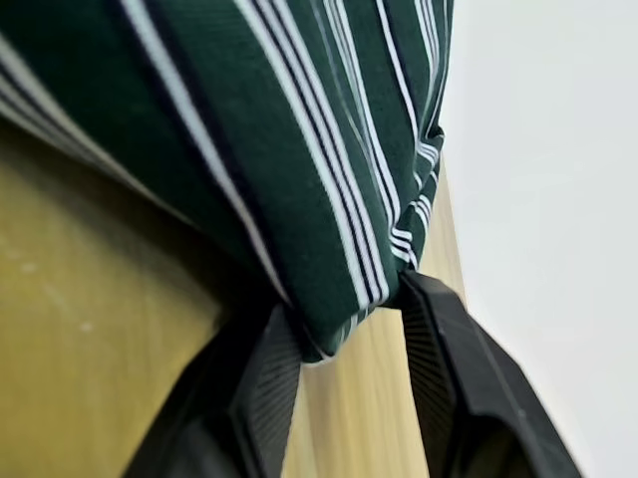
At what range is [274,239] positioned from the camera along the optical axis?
0.07 meters

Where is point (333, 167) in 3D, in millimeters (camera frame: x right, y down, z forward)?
(2, -20, 69)

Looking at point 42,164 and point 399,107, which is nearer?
point 42,164

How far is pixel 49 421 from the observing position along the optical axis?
55 millimetres

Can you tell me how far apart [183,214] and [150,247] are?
0.044 feet

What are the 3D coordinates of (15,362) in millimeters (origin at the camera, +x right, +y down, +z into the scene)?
(-54, 19, 52)

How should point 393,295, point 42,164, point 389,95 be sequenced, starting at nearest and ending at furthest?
point 42,164 < point 393,295 < point 389,95

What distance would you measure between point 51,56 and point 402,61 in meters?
0.11

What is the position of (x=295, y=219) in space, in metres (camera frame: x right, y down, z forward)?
(-0.007, -0.008, 0.068)

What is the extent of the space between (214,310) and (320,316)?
0.03 meters

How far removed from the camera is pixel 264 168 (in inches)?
2.53

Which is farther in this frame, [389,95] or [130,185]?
[389,95]

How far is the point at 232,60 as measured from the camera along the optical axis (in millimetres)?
55

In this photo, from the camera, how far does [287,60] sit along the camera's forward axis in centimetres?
6.2

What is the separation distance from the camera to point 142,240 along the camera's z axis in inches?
2.86

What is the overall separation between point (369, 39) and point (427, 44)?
1.22 inches

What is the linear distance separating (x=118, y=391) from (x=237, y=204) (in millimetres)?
48

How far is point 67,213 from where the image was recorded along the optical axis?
0.204 feet

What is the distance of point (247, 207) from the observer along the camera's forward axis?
0.07 metres

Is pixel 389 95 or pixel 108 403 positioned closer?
pixel 108 403

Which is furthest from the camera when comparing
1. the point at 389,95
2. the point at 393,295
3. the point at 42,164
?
the point at 389,95

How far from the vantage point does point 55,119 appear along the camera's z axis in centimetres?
5.3

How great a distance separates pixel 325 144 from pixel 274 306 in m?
0.04
